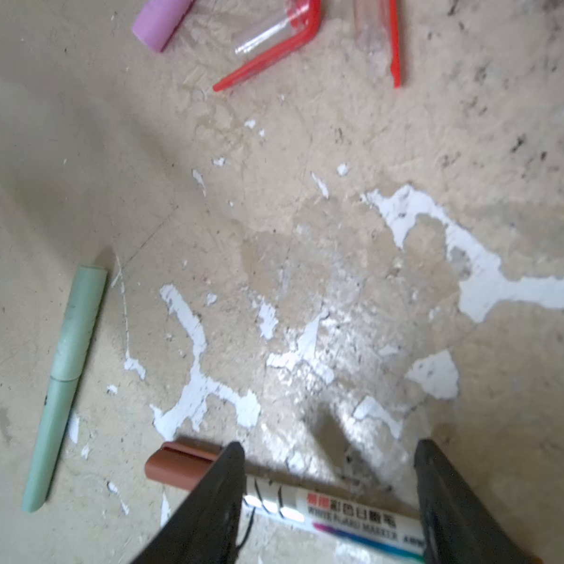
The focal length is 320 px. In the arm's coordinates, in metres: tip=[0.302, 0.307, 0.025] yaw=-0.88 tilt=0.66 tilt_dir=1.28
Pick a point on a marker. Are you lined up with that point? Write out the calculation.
Marker: at (340, 511)
Where the gripper would land, going straight down: (345, 442)
Offset right in the image ≈ -0.001 m
Offset up in the image ≈ -0.020 m
Image right, in the arm's axes = (cos(yaw), sin(yaw)) = (cos(-0.88), sin(-0.88)) = (0.637, -0.771)
Image up, in the arm's axes = (-sin(yaw), cos(yaw)) = (0.771, 0.637)
Move = offset right × image right + offset up × image up = -0.001 × (0.637, -0.771) + (-0.020) × (0.771, 0.637) = (-0.016, -0.012) m
Goal = tip + move = (0.302, 0.307) + (-0.016, -0.012) = (0.286, 0.295) m
Distance to move = √((-0.016)² + (-0.012)²) = 0.02000 m
Lined up (within 0.02 m)? 0.02000 ≥ 0.02, so no
